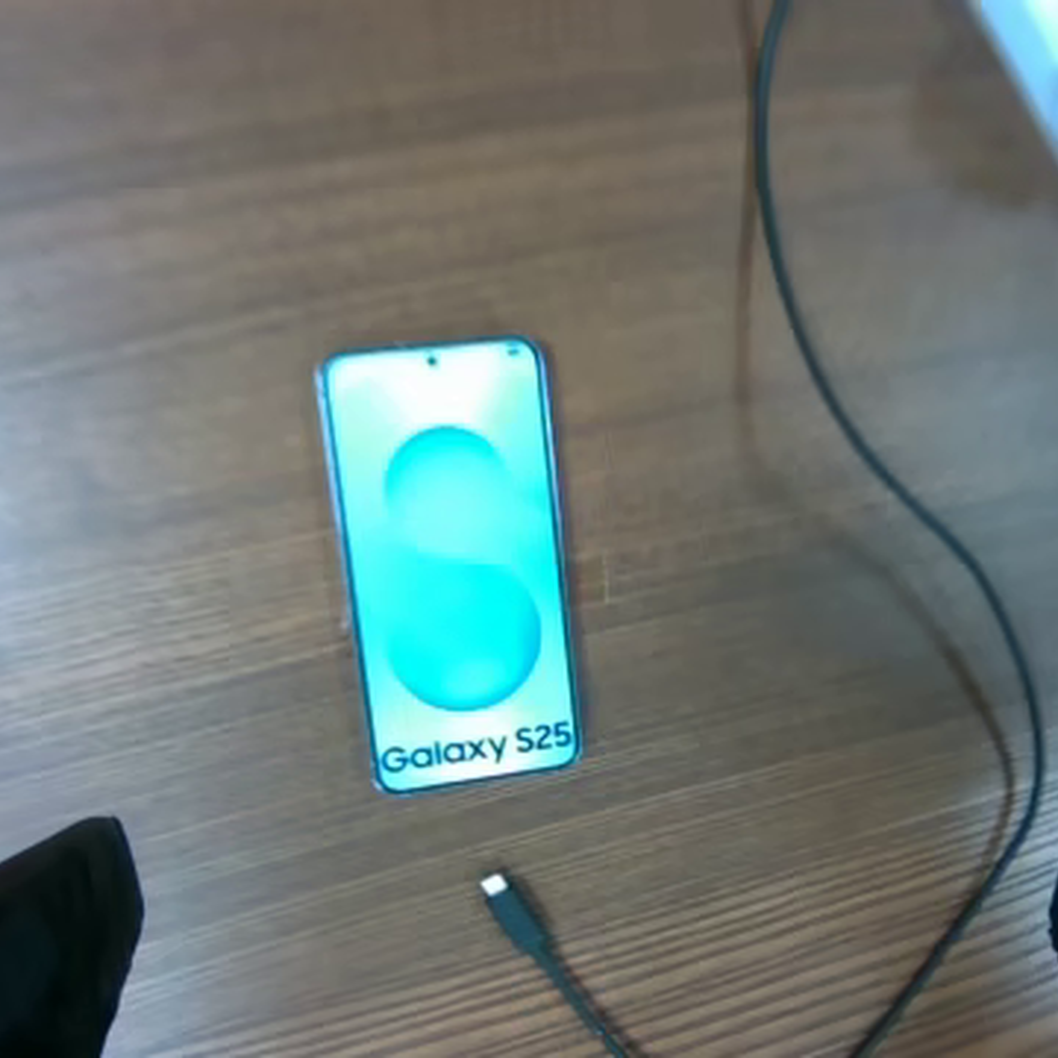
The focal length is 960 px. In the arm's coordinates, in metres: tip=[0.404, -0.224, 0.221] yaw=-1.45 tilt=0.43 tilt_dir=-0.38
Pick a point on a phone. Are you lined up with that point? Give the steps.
Phone: pixel (459, 589)
Spot straight below the gripper: (458, 577)
Offset right in the image: about 0.001 m
Offset up in the image: about -0.004 m
Image right, in the arm's axes = (cos(yaw), sin(yaw)) = (cos(-1.45), sin(-1.45)) = (0.121, -0.993)
Image up, in the arm's axes = (-sin(yaw), cos(yaw)) = (0.993, 0.121)
Move = offset right * image right + offset up * image up = 0.001 * (0.121, -0.993) + (-0.004) * (0.993, 0.121) = (-0.004, -0.001) m
Target = tip + move = (0.404, -0.224) + (-0.004, -0.001) = (0.400, -0.225) m
Length of the move = sqrt((-0.004)^2 + (-0.001)^2) = 0.004 m
Lined up (within 0.02 m)? 0.004 < 0.02, so yes
